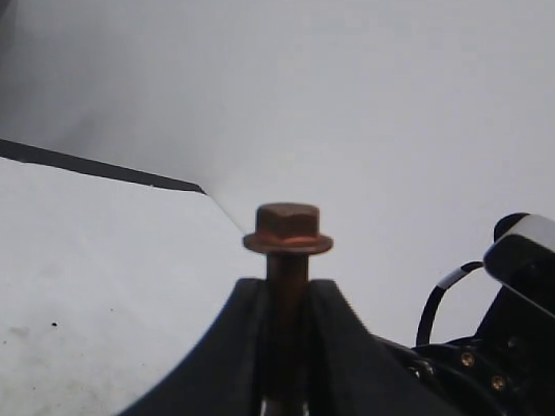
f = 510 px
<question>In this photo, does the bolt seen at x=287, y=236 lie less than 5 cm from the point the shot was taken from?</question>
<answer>Nope</answer>
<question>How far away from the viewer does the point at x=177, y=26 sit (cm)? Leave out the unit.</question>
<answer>99.2</answer>
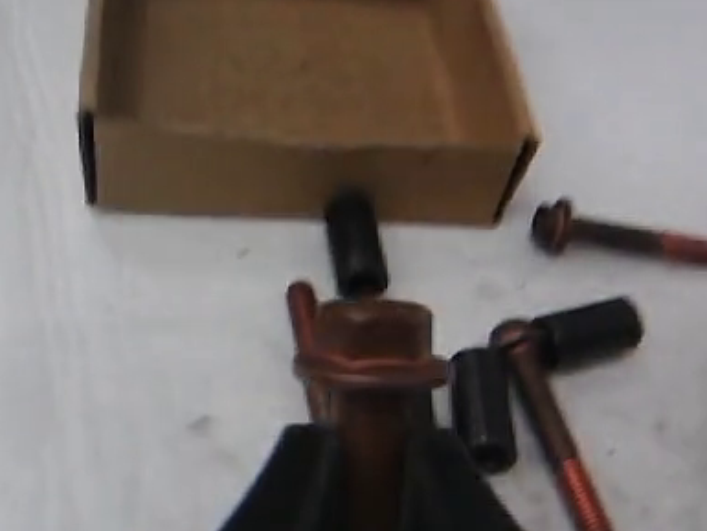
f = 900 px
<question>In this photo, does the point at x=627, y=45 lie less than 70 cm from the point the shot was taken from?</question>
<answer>Yep</answer>
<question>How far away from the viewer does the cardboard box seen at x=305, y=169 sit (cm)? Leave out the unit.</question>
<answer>30.7</answer>
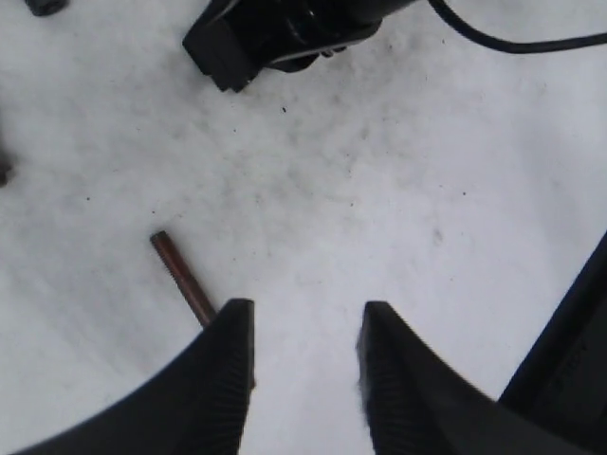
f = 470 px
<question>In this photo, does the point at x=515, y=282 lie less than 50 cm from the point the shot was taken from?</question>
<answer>Yep</answer>
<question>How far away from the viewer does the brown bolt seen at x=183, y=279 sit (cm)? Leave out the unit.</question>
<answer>24.4</answer>
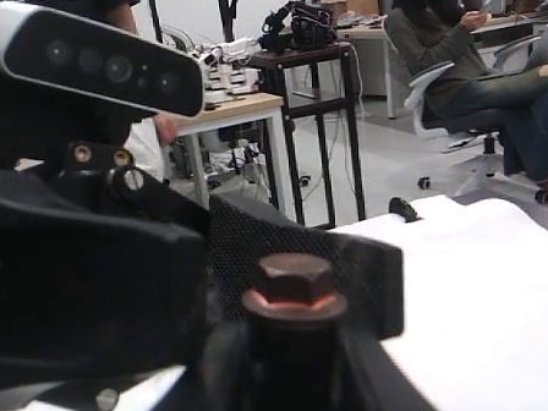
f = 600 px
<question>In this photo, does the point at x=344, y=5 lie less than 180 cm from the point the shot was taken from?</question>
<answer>Nope</answer>
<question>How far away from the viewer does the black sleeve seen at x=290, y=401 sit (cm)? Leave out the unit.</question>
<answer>10.6</answer>
